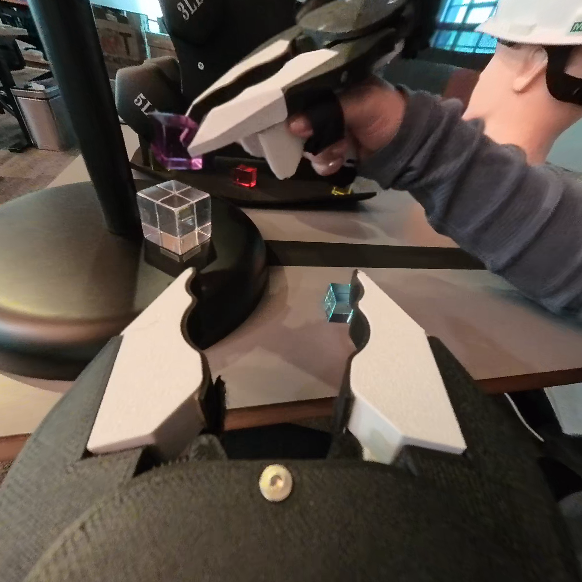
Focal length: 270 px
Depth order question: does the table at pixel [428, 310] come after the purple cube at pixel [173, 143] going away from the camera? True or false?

True.

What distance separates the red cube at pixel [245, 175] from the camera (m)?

0.389

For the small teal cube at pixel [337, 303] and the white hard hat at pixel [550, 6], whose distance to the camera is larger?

white hard hat

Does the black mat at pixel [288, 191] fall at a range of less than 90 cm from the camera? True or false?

True.

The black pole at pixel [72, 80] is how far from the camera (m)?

0.152

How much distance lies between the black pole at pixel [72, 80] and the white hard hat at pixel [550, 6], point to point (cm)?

58.2

